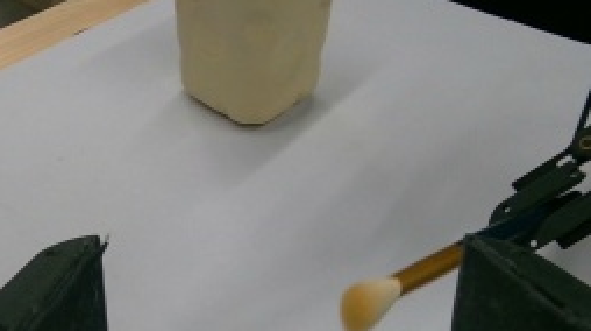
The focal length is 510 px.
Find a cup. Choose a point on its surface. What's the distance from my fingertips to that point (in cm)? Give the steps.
Where the fingertips would meet: pixel (271, 271), depth ≈ 11.4 cm
Cup: pixel (254, 29), depth ≈ 28.7 cm
Forward = object depth - fingertip depth = 28.7 - 11.4 = 17.3 cm
Right of the fingertips ≈ 0.5 cm
Down from the fingertips ≈ -12.6 cm
Total distance = √(forward² + right² + down²) = √(17.3² + 0.5² + (-12.6)²) = 21.4 cm
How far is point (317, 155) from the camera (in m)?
0.332
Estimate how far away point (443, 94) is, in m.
0.378
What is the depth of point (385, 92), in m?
0.379
